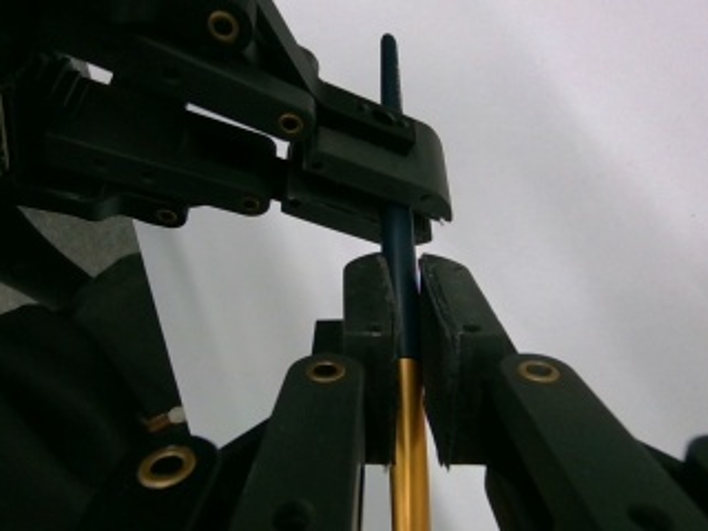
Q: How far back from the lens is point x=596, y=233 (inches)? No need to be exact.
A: 10 in
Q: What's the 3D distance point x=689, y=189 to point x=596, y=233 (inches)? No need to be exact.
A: 2 in
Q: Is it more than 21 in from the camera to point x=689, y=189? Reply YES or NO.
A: NO
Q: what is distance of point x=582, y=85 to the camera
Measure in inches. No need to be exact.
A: 11 in
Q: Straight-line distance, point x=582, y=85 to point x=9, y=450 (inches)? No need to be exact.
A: 17 in
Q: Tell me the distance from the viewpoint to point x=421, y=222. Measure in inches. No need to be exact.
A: 5 in
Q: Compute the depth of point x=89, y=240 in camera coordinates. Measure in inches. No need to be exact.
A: 44 in
